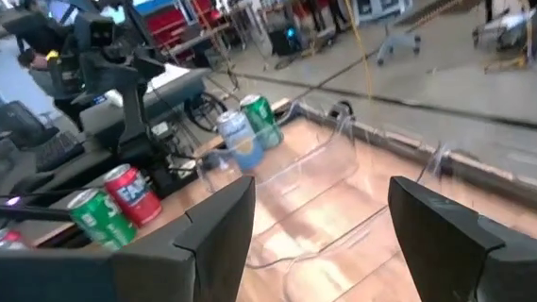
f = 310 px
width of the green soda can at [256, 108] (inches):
2
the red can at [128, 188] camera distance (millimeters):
587
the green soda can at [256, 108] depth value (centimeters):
67
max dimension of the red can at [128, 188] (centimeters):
12
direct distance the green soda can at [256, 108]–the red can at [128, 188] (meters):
0.30
